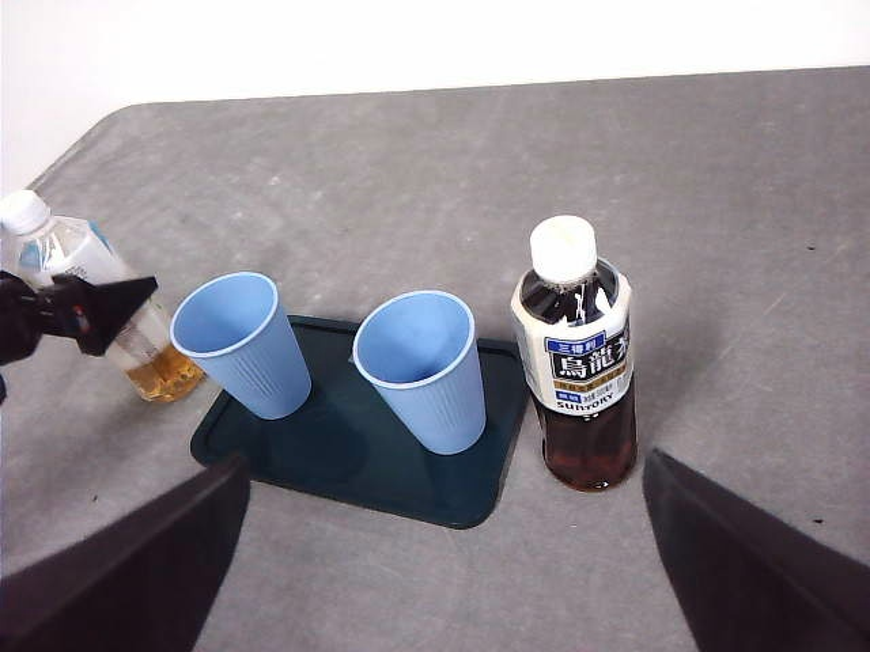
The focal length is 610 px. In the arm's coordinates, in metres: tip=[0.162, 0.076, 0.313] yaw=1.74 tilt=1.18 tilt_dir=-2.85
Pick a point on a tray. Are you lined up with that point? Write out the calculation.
Tray: at (340, 447)
Where the gripper would land if lowered straight down: below the image
Error right in the image ≈ -0.163 m
Error up in the image ≈ 0.205 m
Image right, in the arm's axes = (cos(yaw), sin(yaw)) = (cos(1.74), sin(1.74)) = (-0.168, 0.986)
Image up, in the arm's axes = (-sin(yaw), cos(yaw)) = (-0.986, -0.168)
Move = error right × image right + error up × image up = -0.163 × (-0.168, 0.986) + 0.205 × (-0.986, -0.168) = (-0.175, -0.195) m
Target = tip + move = (0.162, 0.076) + (-0.175, -0.195) = (-0.013, -0.119) m
Distance to move = √((-0.175)² + (-0.195)²) = 0.262 m
Lined up (within 0.02 m)? 0.262 ≥ 0.02, so no
